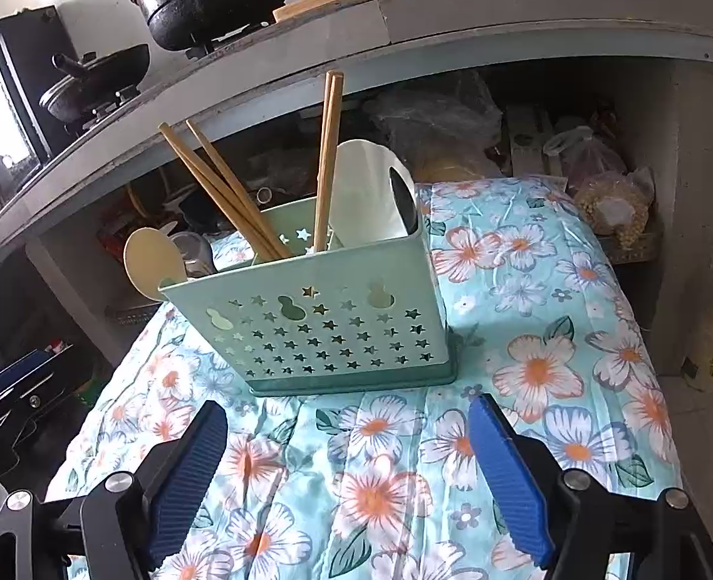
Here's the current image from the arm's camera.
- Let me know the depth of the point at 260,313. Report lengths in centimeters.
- About 25.0 cm.
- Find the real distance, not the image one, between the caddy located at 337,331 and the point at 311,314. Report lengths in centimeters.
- About 2.3 cm.
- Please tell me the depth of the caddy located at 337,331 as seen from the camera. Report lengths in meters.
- About 0.257 m.
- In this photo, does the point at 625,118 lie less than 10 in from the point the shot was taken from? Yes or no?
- No.
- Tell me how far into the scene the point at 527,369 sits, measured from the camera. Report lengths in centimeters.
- About 25.2 cm.
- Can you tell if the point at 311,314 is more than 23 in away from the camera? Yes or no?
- No.
